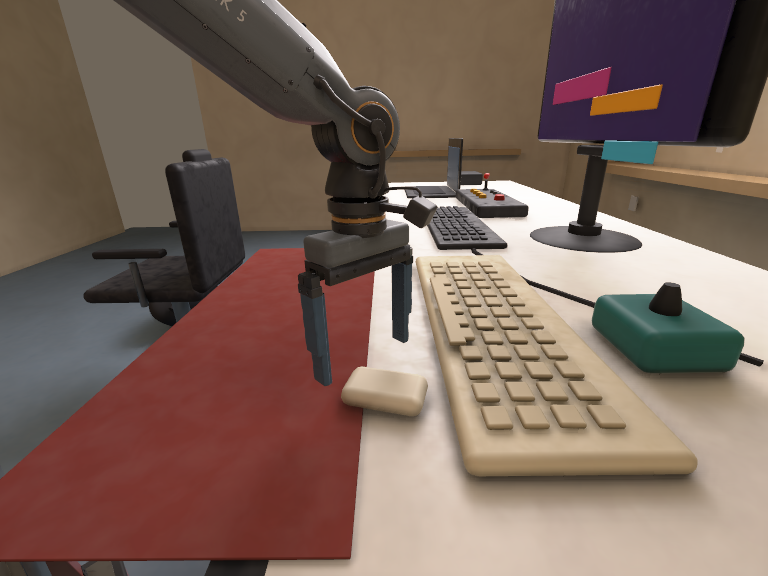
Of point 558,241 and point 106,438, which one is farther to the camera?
point 558,241

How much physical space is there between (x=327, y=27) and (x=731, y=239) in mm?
3975

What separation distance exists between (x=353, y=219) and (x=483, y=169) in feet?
14.293

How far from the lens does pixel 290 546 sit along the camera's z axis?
31.9 centimetres

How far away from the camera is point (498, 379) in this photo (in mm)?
492

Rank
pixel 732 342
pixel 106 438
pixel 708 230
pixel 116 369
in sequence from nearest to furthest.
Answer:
pixel 106 438 → pixel 732 342 → pixel 116 369 → pixel 708 230

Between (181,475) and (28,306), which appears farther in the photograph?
(28,306)

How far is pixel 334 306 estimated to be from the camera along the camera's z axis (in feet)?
2.533

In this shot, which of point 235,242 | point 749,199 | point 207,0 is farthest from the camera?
point 749,199

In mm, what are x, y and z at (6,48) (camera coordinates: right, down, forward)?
(-3400, -2157, 3307)

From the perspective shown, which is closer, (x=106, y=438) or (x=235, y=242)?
(x=106, y=438)

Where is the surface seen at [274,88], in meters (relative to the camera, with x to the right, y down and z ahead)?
(-0.094, -0.171, 0.315)

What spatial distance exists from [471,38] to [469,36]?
2.9cm

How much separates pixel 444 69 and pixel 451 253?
3666 mm

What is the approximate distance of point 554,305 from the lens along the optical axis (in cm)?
76.5

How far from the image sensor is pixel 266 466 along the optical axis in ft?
1.304

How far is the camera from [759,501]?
353 millimetres

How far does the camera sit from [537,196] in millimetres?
2106

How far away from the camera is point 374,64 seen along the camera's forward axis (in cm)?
395.7

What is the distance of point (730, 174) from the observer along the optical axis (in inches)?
88.44

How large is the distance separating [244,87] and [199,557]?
1.322 ft

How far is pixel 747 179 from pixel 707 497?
2.476 m

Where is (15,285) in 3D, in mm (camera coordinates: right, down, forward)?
(-3033, -21, 3022)
